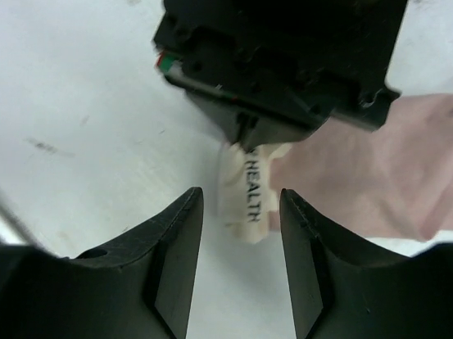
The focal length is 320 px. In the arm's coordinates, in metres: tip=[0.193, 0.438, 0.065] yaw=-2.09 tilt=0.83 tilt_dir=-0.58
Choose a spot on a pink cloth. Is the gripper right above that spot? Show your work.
Pink cloth: pixel (413, 178)
Going straight down, the gripper lands at: (231, 178)
Offset right in the image: about 0.127 m
Offset up in the image: about -0.004 m
Image right, in the arm's axes = (cos(yaw), sin(yaw)) = (cos(-2.09), sin(-2.09)) = (-0.496, -0.868)
Image up, in the arm's axes = (-sin(yaw), cos(yaw)) = (0.868, -0.496)
Move = offset right * image right + offset up * image up = 0.127 * (-0.496, -0.868) + (-0.004) * (0.868, -0.496) = (-0.066, -0.108) m
Target = tip + move = (0.193, 0.438) + (-0.066, -0.108) = (0.127, 0.330) m
Length of the move = sqrt((-0.066)^2 + (-0.108)^2) = 0.127 m
Lined up (within 0.02 m)? 0.127 >= 0.02, so no
